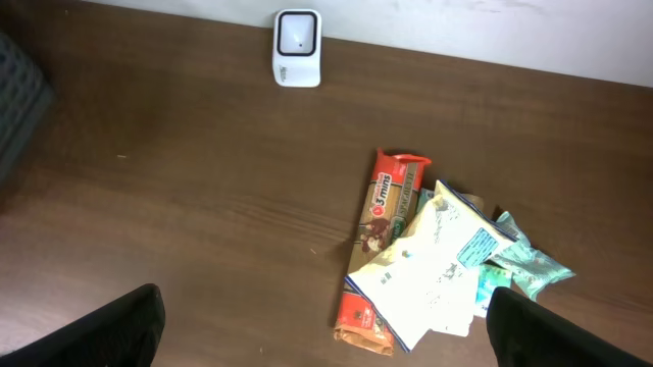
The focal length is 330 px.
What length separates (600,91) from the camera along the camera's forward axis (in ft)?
2.087

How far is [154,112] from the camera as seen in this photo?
2.190ft

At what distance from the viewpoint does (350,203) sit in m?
0.577

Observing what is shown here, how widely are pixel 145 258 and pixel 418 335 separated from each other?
1.486ft

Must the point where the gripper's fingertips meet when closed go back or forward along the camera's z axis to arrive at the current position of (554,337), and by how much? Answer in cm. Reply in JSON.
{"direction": "back", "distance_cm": 2.7}

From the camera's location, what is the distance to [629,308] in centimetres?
49.5

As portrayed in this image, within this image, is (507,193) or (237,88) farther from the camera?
(237,88)

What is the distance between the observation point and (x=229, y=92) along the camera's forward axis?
67.7 centimetres

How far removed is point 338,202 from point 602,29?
535mm

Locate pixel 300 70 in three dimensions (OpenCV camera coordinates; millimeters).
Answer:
(-44, -211, 627)

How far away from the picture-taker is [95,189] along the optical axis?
610 millimetres

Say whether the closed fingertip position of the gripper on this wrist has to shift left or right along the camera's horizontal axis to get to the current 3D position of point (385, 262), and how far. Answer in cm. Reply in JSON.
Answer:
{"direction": "right", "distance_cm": 8.8}

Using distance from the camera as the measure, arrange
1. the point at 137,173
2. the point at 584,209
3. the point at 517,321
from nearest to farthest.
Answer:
the point at 517,321, the point at 584,209, the point at 137,173

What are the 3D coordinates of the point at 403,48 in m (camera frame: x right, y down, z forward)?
(0.169, -0.283, 0.697)

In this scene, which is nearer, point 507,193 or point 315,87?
point 507,193

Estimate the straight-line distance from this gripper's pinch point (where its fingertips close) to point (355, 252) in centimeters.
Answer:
43.5

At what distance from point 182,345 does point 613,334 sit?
645mm

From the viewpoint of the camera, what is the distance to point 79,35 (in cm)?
75.7

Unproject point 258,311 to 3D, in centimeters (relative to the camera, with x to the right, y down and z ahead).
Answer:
(-10.2, 20.3, 51.8)

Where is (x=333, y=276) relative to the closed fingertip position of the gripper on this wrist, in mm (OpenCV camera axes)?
(16, 117, 438)

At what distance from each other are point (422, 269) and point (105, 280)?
512mm

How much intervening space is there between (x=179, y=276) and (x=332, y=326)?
263 millimetres

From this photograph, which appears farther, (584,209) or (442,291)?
(584,209)

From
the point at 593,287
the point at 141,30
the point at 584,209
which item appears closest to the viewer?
the point at 593,287

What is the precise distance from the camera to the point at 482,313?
1.592 feet

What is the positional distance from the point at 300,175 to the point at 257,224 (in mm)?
115

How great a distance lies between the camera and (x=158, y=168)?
24.39 inches
